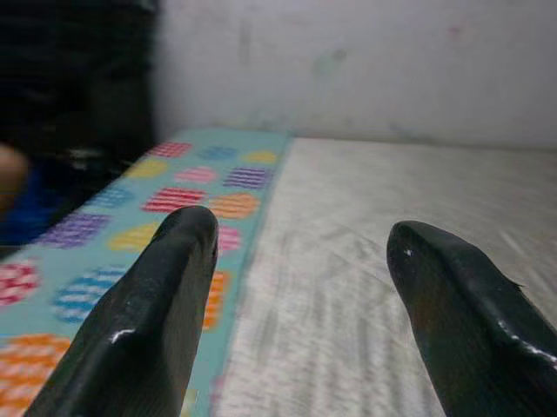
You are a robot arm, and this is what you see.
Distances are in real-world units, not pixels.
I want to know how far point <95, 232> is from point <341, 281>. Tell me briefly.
Approximately 0.544 m.
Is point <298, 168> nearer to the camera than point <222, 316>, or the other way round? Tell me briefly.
Should be point <222, 316>.
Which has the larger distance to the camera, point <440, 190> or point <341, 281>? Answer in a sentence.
I'd go with point <440, 190>.
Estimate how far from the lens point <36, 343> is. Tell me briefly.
0.520 m.
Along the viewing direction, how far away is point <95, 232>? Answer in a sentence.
The depth is 0.780 m.
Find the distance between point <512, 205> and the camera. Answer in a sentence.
It's 0.885 m away.
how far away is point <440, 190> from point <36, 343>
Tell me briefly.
About 0.938 m, straight-line.
